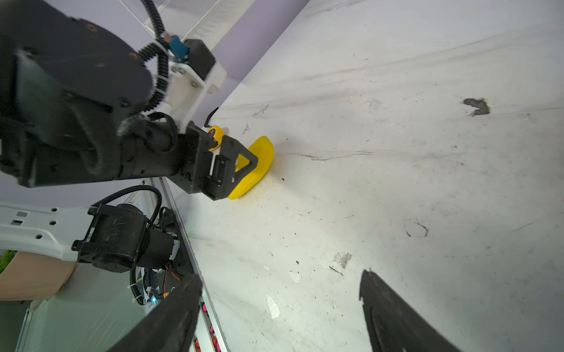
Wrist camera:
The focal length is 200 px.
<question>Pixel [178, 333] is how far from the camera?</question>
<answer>Approx. 7.9 cm.</answer>
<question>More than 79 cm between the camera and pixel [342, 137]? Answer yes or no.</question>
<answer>No.</answer>
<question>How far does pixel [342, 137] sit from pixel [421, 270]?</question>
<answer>Approx. 19.7 cm.</answer>
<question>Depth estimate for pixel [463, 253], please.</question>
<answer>Approx. 19.5 cm.</answer>
